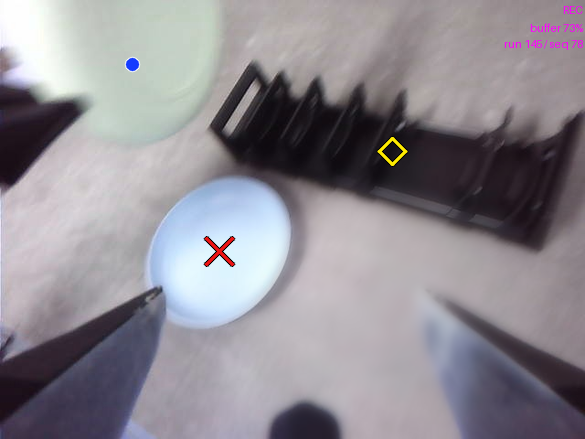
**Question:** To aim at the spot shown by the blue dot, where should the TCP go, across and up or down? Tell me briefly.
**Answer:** Shift 130 millimetres to the left and 67 millimetres up.

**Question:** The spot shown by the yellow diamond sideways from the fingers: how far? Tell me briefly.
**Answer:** 115 millimetres to the right.

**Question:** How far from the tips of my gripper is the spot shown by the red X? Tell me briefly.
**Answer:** 417 millimetres.

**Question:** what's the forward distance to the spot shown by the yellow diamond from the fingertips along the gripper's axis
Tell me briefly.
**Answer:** 388 millimetres in the pointing direction.

